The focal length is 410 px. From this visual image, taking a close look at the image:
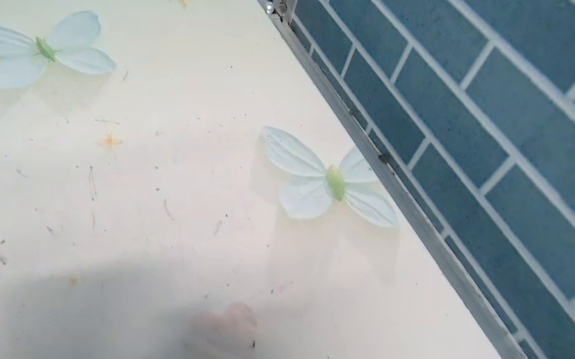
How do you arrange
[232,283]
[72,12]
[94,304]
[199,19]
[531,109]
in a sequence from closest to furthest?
[94,304], [232,283], [531,109], [72,12], [199,19]

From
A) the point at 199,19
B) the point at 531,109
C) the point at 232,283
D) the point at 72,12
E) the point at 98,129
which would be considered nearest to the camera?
the point at 232,283

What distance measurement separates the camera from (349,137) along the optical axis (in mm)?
351

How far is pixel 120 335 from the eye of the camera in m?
0.193

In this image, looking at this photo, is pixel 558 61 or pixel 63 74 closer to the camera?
pixel 558 61

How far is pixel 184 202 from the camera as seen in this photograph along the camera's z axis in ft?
0.851

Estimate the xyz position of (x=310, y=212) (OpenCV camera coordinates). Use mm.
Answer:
(15, 23, 287)

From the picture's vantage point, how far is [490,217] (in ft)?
1.094

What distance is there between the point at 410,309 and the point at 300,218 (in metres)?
0.087

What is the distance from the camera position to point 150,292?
21.3cm

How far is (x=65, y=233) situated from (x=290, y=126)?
187mm

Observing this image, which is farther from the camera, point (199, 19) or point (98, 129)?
point (199, 19)

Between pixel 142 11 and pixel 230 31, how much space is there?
8.2cm

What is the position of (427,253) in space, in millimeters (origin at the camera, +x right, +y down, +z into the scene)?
(94, 50, 294)

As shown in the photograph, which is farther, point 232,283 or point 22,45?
point 22,45

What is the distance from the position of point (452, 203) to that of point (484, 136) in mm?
59

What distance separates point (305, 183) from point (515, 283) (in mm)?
172

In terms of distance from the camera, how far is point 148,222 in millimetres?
241

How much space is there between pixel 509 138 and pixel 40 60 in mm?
345

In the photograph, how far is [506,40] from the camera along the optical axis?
30.9 cm

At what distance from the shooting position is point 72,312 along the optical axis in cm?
19.3

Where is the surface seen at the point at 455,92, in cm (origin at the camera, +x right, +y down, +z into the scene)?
(12.5, -5.8, 34.7)

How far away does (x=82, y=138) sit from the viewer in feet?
0.884
